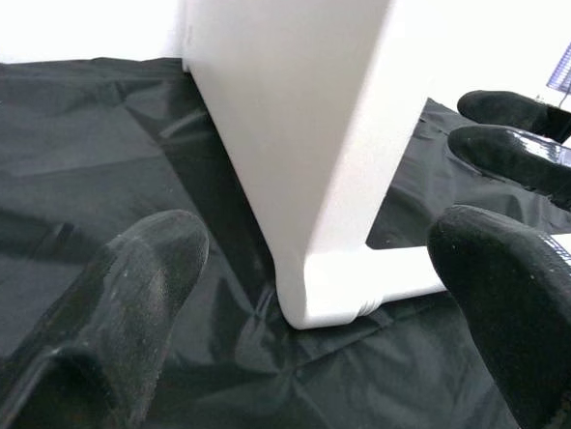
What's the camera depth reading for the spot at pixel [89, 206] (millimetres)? Looks like 322 millimeters.
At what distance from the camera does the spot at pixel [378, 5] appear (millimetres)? The spot at pixel [378, 5] sits about 172 millimeters away.
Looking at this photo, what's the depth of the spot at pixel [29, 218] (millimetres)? Depth: 298 millimeters.
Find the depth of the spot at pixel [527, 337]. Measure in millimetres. 69 millimeters, roughly.
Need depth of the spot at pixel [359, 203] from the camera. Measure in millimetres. The camera is 228 millimeters from the spot at pixel [359, 203].
